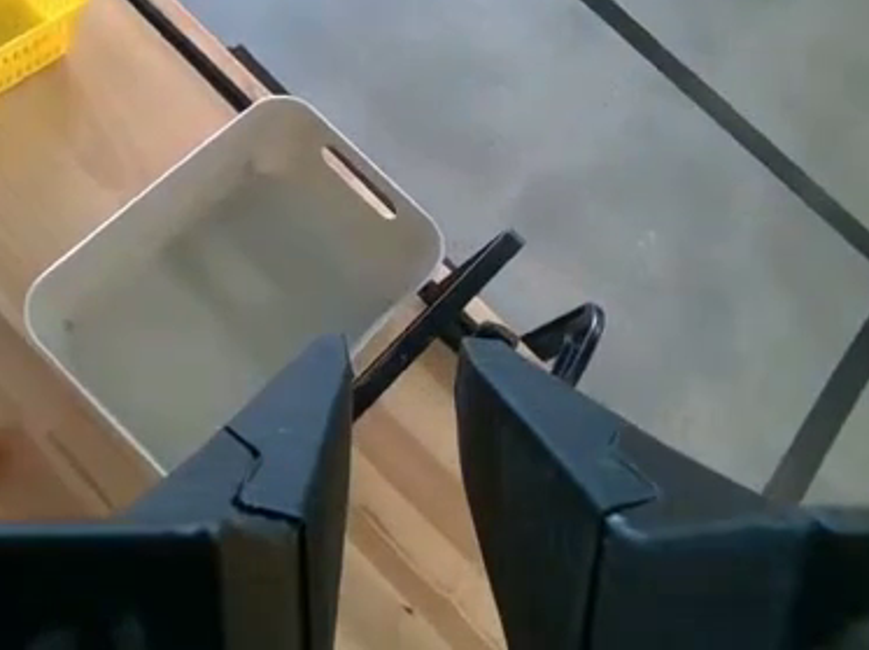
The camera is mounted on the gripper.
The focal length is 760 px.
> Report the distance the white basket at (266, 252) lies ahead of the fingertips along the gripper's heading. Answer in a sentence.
The white basket at (266, 252) lies ahead of the gripper tips, along the gripper axis, by 358 mm.
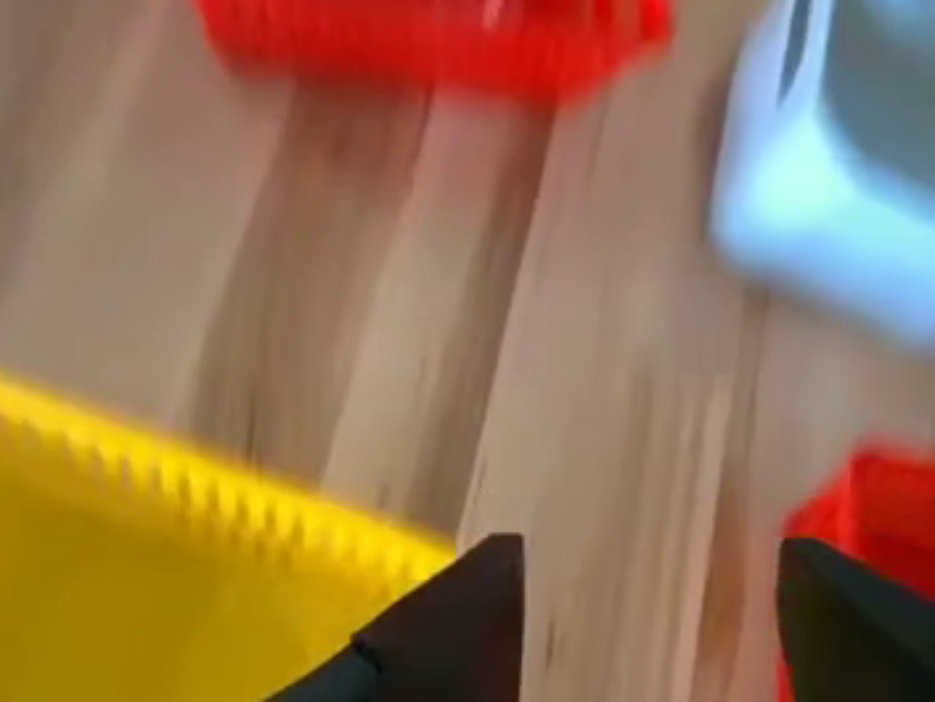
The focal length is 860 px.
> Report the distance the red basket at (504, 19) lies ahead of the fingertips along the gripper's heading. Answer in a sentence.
The red basket at (504, 19) lies ahead of the gripper tips, along the gripper axis, by 188 mm.
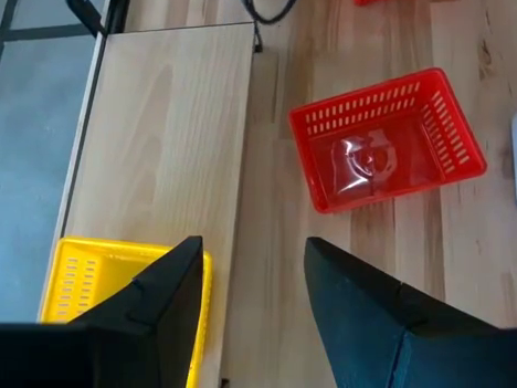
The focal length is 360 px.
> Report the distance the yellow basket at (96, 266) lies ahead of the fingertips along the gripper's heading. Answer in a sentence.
The yellow basket at (96, 266) lies ahead of the gripper tips, along the gripper axis, by 229 mm.
